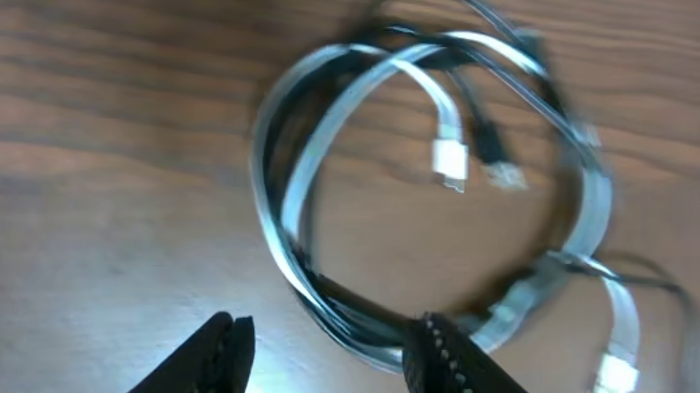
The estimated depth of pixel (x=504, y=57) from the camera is 23.2 cm.
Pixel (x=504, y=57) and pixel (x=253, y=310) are 18.0 cm apart.
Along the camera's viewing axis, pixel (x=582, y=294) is 26.1 cm out.
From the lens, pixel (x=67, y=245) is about 16.8 cm away.
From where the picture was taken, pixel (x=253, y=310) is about 19.6 cm away.
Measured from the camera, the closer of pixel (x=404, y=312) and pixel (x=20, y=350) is pixel (x=20, y=350).
